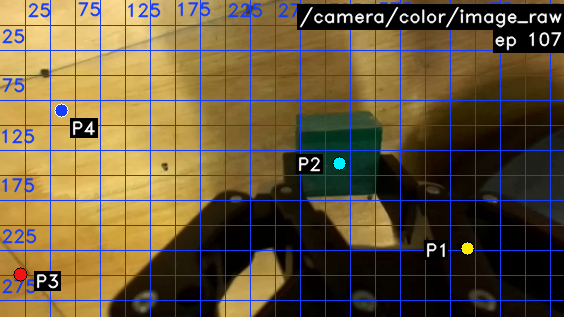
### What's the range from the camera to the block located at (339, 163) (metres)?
0.153

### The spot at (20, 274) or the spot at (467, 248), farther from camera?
spot at (20, 274)

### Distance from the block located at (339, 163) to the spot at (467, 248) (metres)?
0.075

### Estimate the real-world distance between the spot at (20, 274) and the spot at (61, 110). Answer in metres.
0.139

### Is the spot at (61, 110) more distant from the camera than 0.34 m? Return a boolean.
false

